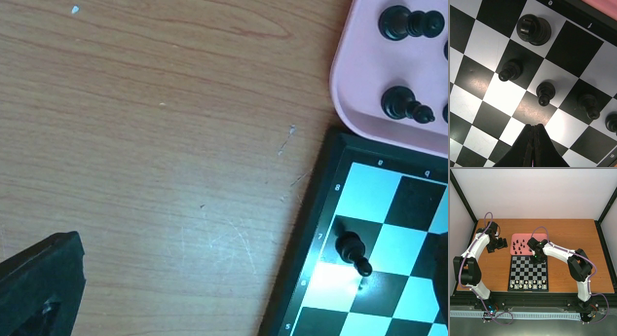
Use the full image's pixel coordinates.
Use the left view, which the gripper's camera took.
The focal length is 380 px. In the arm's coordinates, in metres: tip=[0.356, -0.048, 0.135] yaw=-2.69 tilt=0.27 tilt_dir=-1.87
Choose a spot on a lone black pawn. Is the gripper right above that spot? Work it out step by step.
Lone black pawn: at (353, 252)
Spot straight below the gripper: (217, 131)
Error right in the picture ≈ 0.073 m
Error up in the picture ≈ -0.069 m
Picture right, in the arm's axes = (cos(yaw), sin(yaw)) = (cos(-2.69), sin(-2.69)) = (-0.900, -0.436)
Picture up, in the arm's axes = (-sin(yaw), cos(yaw)) = (0.436, -0.900)
Move = error right × picture right + error up × picture up = 0.073 × (-0.900, -0.436) + (-0.069) × (0.436, -0.900) = (-0.096, 0.030) m
Goal = tip + move = (0.356, -0.048) + (-0.096, 0.030) = (0.260, -0.018) m
Length of the move = √((-0.096)² + 0.030²) = 0.101 m
Lined up (within 0.02 m)? 0.101 ≥ 0.02, so no
